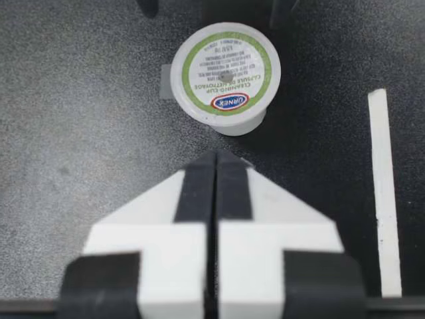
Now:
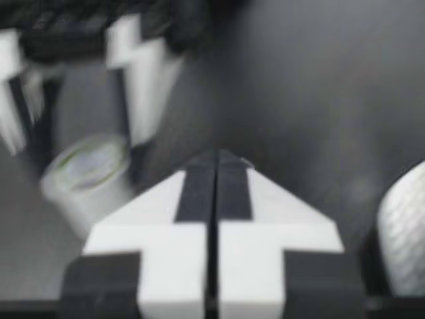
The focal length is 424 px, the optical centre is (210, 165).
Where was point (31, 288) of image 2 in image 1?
[60, 154]
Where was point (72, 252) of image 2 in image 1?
[119, 110]
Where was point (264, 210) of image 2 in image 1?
on the gripper
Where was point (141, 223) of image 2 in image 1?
on the gripper
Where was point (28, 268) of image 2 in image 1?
[55, 125]
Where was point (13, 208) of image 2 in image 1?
[28, 29]
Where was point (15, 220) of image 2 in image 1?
[32, 49]
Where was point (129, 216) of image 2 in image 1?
on the gripper
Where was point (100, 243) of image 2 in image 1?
on the gripper
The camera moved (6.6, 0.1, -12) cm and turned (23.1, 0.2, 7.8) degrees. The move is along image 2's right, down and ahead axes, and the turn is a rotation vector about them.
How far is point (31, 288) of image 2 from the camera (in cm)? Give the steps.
In image 1: (60, 154)
Lens distortion: small
Without the rotation = (60, 154) rotated by (-23.1, -0.2, -7.8) degrees = (58, 356)
Disparity in y = 356 - 288 = 68 px
Pixels from centre = 356 - 165 = 191 px
Depth = (focal length · move down - pixels from centre · move ahead) / disparity = (424 · 0.1 - 191 · (-12)) / 68 = (42.4 - (-2292)) / 68 = 2334.4 / 68 = 34.3 cm
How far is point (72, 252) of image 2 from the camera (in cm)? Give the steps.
In image 1: (119, 110)
Lens distortion: small
Without the rotation = (119, 110) rotated by (-23.1, -0.2, -7.8) degrees = (119, 298)
Disparity in x = 119 - 72 = 47 px
Pixels from centre = 119 - 210 = -91 px
Depth = (focal length · move right - pixels from centre · move ahead) / disparity = (424 · 6.6 - (-91) · (-12)) / 47 = (2798.4 - 1092) / 47 = 1706.4 / 47 = 36.3 cm
